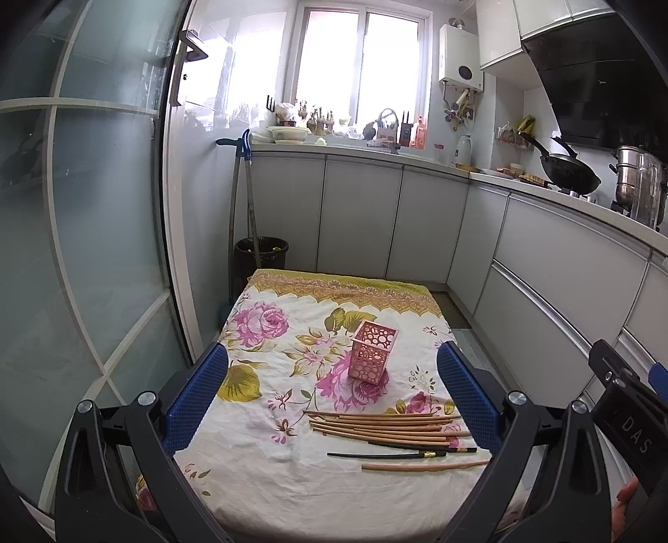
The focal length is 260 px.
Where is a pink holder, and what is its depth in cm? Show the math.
Position in the image: (365, 349)
Endpoints: (352, 346), (387, 358)
Size in the image = sqrt((387 - 352)^2 + (358 - 346)^2) = 37 px
True size ≈ 6.9 cm
Distance = focal length * true size / size in the image = 260 * 6.9 / 37 = 48.5 cm
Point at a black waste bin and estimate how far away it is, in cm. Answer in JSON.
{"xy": [240, 274], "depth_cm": 118.4}
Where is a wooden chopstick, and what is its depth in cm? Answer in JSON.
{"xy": [430, 466], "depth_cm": 30.4}
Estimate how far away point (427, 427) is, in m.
0.39
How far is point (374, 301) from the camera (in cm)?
78.1
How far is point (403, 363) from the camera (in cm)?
54.9
